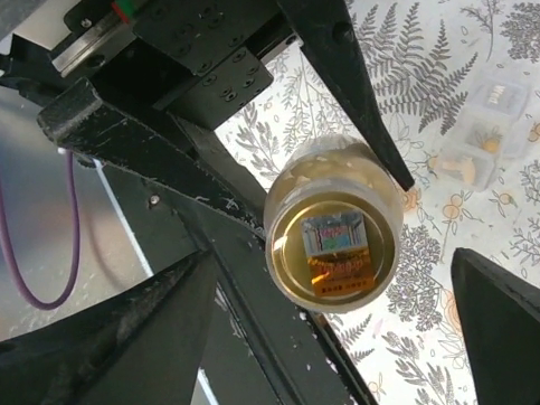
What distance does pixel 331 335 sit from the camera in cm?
42.2

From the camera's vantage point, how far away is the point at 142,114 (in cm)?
16.5

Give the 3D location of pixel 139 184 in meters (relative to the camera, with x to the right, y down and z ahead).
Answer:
(-0.136, -0.020, 0.536)

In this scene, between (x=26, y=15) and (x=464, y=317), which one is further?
(x=464, y=317)

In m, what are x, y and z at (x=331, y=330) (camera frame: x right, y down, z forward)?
(0.055, 0.112, 0.422)

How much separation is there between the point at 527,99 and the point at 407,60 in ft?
0.342

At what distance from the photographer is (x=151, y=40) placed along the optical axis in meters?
0.152

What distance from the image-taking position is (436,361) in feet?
1.190

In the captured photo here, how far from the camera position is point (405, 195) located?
389 millimetres

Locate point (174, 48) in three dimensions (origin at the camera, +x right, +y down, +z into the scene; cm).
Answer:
(-3.0, -5.0, 16.2)

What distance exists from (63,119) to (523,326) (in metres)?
0.132

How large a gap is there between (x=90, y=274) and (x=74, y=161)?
0.135 metres

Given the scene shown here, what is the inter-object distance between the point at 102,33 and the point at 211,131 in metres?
0.093

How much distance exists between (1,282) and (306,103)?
45.3 centimetres

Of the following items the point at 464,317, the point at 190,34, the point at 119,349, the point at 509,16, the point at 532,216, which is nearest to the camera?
the point at 119,349

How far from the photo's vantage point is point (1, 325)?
633 millimetres

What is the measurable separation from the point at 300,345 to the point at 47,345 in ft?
1.192

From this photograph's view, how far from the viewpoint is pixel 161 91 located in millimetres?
188

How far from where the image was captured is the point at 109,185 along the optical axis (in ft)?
1.839

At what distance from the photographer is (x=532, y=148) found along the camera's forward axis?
34.1 centimetres

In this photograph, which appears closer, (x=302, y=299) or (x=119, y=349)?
(x=119, y=349)

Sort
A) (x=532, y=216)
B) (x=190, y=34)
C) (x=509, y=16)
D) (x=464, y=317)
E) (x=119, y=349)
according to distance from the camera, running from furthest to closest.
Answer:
(x=509, y=16) > (x=532, y=216) > (x=190, y=34) > (x=464, y=317) > (x=119, y=349)

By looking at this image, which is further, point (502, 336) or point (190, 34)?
point (190, 34)
